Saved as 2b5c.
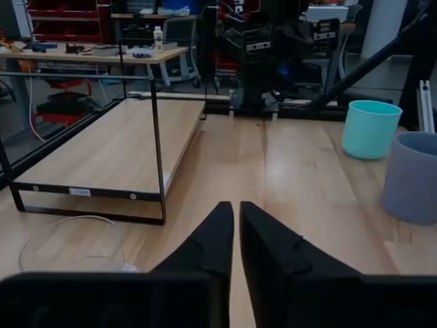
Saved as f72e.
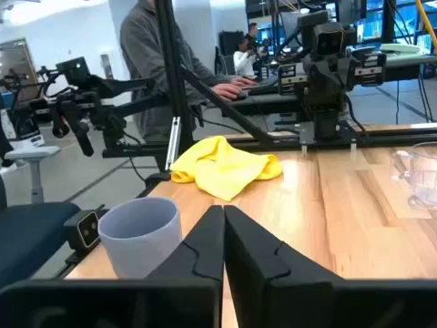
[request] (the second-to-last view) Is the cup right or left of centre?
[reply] Right.
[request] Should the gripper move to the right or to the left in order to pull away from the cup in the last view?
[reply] Right.
